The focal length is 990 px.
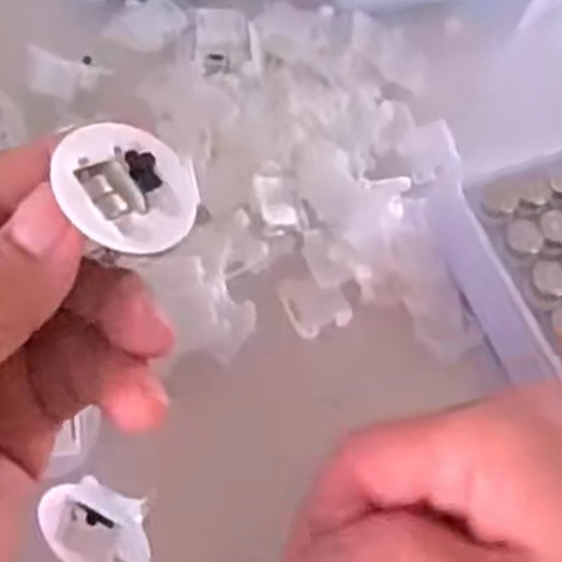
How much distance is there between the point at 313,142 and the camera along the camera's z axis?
34.4 centimetres

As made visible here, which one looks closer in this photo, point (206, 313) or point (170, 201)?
point (170, 201)

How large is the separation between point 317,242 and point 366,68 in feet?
0.260

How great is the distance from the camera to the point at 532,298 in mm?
302

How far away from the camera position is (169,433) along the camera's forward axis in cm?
30.4

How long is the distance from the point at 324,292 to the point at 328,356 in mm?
22

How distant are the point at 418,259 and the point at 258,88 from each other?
8.6 centimetres

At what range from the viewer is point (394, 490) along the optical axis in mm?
237

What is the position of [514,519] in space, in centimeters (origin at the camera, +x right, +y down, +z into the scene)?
(4.8, 4.9, 21.5)

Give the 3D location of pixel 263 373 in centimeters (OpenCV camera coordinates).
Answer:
(-0.6, 2.9, 31.8)

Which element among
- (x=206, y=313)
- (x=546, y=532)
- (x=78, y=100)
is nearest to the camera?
(x=546, y=532)

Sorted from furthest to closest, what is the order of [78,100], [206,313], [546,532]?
[78,100] > [206,313] > [546,532]

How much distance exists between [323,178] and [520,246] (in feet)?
0.233

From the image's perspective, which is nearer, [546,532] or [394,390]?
[546,532]

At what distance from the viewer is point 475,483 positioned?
0.222 m

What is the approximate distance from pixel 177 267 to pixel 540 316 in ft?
0.365

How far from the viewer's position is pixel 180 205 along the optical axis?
218 millimetres

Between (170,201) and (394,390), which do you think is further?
(394,390)

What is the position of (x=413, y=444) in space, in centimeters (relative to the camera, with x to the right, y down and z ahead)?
(3.0, 3.7, 23.3)

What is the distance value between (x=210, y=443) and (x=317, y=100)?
5.01 inches

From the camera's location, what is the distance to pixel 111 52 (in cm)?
36.6

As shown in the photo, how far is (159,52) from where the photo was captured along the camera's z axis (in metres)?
0.368

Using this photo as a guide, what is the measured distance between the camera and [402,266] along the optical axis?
13.11 inches
